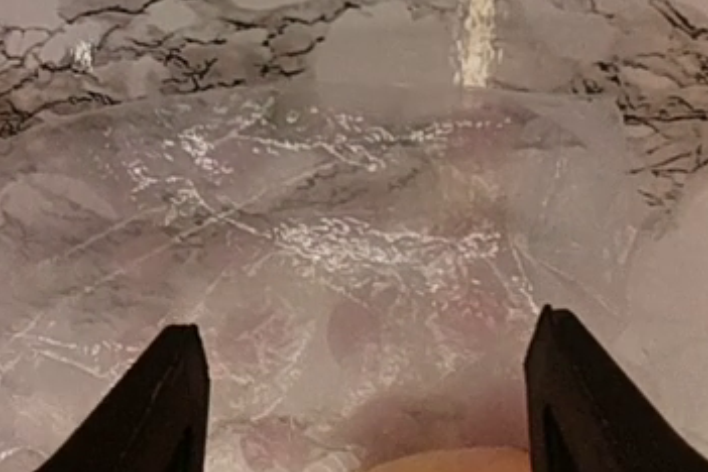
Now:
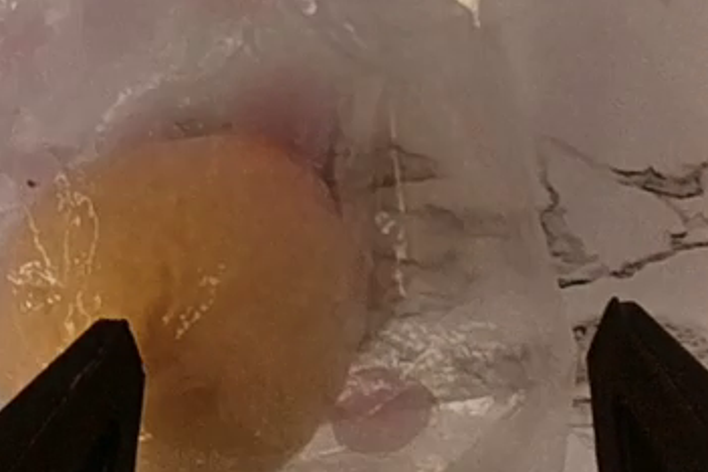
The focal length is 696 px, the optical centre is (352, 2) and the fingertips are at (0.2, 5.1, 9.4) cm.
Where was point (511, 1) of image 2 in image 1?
[673, 339]
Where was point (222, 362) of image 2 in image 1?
out of view
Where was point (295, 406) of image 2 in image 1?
out of view
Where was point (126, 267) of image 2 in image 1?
out of view
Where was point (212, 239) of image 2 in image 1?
out of view
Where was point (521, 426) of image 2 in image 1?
out of view
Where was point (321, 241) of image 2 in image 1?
out of view
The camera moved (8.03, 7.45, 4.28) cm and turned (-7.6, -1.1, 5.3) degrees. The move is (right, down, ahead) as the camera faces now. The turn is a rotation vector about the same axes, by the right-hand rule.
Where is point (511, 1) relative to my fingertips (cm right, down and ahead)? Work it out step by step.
Same point in image 1: (673, 339)
Lens distortion: too large to triangulate
Estimated depth ~ 16.0 cm
Right of the camera = (x - centre x) * depth / focal length = (511 - 352) * 16.0 / 696 = 3.7 cm
Down from the camera = (y - centre y) * depth / focal length = (1 - 2) * 16.0 / 696 = 0.0 cm
Offset = (right, down, depth) - fingertips = (3.7, 0.0, 16.0) - (0.2, 5.1, 9.4) = (3.5, -5.1, 6.6) cm
Between the fingers? no
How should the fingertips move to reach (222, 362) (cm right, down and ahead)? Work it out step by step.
Same point in image 1: out of view, so can't triangulate
Estimated depth ~ 10.5 cm
Right of the camera ~ -2.2 cm
Down from the camera ~ 6.0 cm
Offset = (right, down, depth) - fingertips = (-2.2, 6.0, 10.5) - (0.2, 5.1, 9.4) = (-2.4, 0.9, 1.1) cm
Between the fingers? maybe
